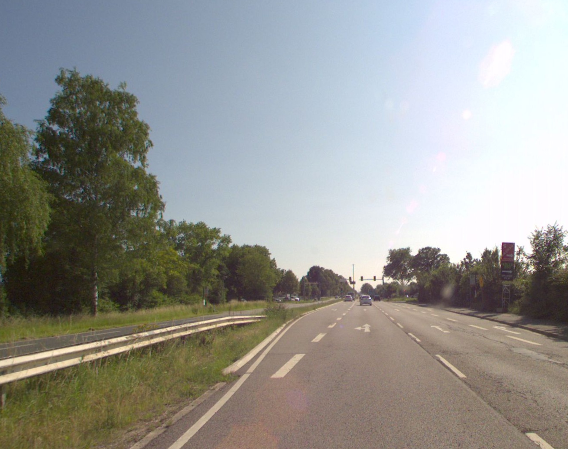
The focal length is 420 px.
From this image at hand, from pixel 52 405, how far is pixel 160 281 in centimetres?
5566

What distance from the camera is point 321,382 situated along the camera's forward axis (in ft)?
24.6

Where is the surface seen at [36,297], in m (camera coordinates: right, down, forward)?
(-23.20, 7.30, 44.94)

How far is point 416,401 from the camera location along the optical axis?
18.6 feet

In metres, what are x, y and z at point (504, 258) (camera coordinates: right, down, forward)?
(17.40, 2.47, 30.67)

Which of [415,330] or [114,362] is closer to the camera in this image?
[114,362]

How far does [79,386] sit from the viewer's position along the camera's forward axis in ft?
22.7

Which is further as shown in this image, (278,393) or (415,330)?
(415,330)

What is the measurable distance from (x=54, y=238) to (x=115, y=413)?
106 feet

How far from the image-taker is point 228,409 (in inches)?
240

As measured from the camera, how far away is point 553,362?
8378mm

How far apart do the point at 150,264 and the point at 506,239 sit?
44.3 meters

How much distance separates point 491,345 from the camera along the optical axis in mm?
11617

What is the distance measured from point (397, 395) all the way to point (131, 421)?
154 inches

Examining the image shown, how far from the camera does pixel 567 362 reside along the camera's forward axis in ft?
27.4

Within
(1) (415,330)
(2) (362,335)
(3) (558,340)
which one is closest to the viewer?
(3) (558,340)

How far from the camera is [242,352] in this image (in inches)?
451

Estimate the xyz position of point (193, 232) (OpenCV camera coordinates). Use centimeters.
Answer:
(-1575, 180, 8211)

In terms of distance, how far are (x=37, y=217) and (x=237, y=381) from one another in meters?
18.6

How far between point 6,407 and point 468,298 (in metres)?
45.0

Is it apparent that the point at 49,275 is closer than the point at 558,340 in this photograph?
No

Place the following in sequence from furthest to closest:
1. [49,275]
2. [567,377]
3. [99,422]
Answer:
1. [49,275]
2. [567,377]
3. [99,422]

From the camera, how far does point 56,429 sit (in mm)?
5177
